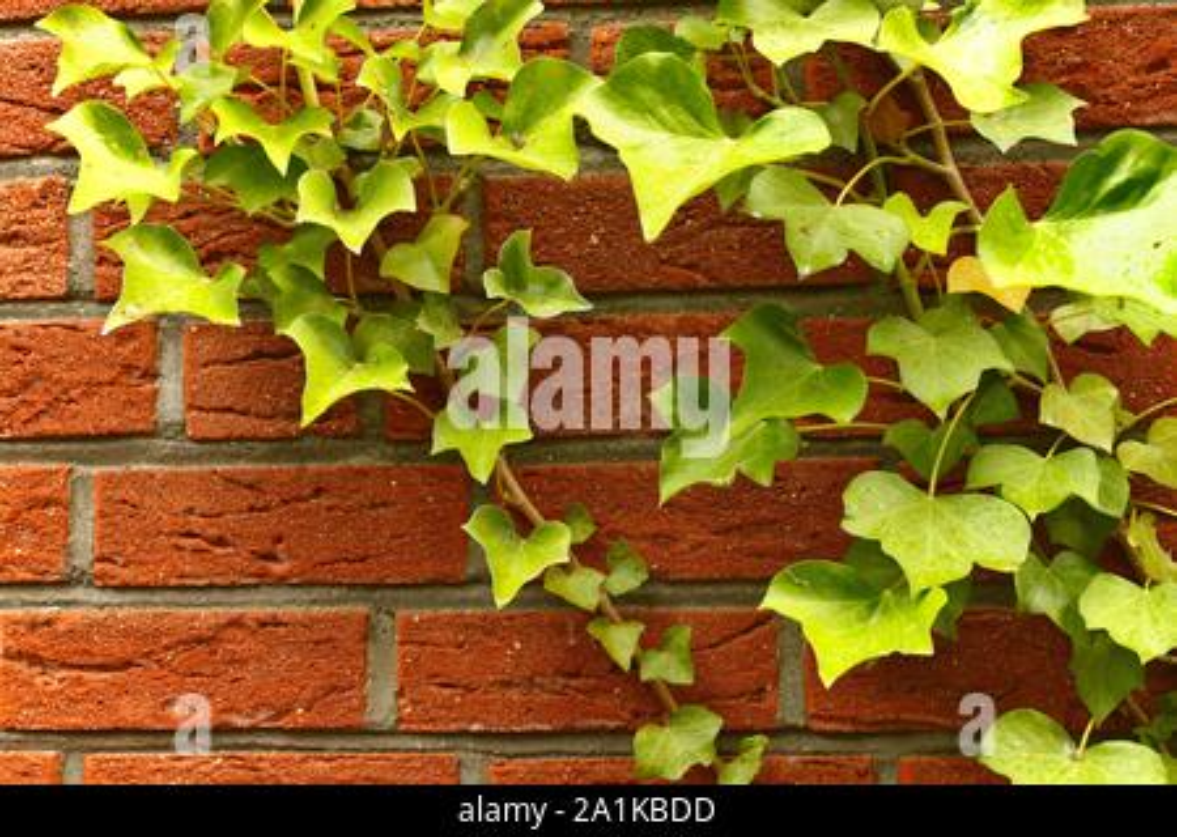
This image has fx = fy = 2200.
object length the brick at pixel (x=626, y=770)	0.2 metres
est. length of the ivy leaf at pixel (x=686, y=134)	0.1 metres
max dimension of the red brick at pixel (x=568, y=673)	0.2 metres
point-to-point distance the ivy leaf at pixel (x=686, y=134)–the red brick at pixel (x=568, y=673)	0.3 metres
